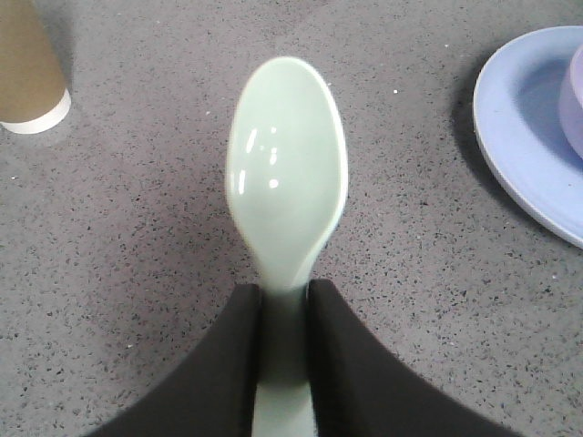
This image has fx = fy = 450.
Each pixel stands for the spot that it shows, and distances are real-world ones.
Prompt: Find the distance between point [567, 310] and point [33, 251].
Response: 356 millimeters

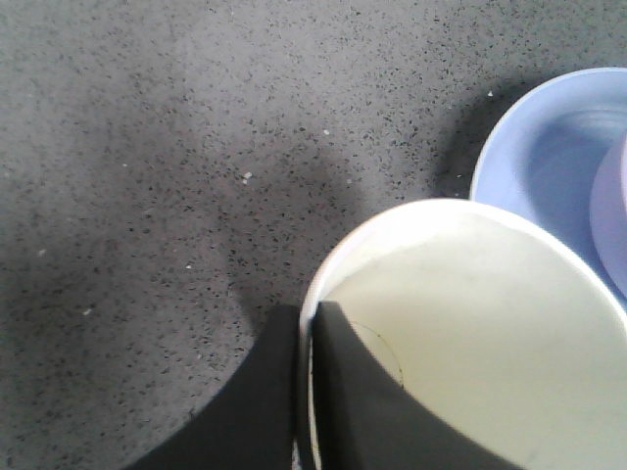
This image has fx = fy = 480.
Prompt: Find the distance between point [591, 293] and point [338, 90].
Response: 198 millimeters

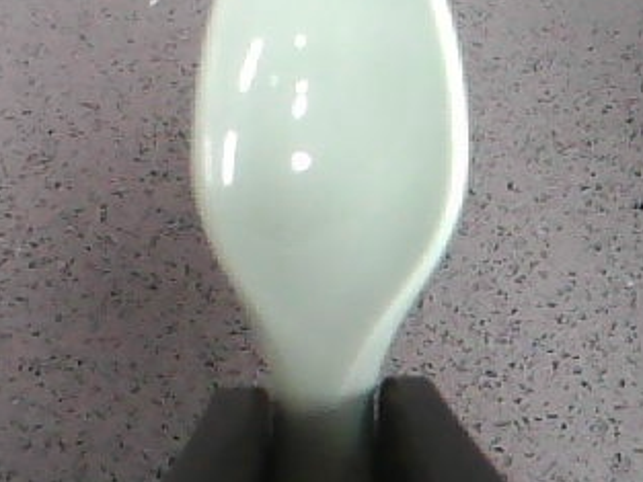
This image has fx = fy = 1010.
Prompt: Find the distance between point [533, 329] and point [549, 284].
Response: 17 millimeters

